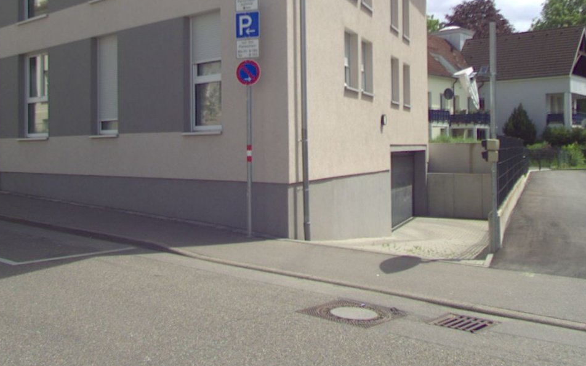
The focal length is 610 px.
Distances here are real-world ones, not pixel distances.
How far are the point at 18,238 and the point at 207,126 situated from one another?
3718 mm

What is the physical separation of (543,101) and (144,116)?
45.9 meters

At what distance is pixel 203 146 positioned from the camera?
1086 cm

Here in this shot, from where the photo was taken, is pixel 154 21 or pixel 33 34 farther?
pixel 33 34

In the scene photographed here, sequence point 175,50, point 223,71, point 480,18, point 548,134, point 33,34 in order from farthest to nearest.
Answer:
point 480,18, point 548,134, point 33,34, point 175,50, point 223,71

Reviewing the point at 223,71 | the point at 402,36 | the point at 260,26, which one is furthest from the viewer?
the point at 402,36

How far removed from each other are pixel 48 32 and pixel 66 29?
853 mm

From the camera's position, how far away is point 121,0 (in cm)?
1233

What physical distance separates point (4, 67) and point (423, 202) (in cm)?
1393

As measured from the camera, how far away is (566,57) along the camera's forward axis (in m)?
50.8

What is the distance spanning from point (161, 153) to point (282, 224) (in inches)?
126

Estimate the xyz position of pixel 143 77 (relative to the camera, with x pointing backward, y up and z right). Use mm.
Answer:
(-11974, 2042, -2969)

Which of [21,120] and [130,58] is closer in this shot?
[130,58]

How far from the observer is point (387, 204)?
52.4 ft

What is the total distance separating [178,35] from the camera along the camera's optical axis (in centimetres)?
1120

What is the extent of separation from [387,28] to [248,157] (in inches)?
307

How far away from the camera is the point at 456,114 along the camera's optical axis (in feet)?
166

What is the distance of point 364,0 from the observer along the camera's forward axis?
47.5 ft

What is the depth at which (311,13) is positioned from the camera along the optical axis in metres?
10.5

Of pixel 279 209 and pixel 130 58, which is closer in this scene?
pixel 279 209

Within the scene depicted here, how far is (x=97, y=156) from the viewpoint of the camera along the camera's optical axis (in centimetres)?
1311

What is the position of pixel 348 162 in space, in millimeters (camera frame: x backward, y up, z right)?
(-12661, 421, 1137)

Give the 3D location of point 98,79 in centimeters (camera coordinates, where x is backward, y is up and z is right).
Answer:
(-1327, 221, -431)
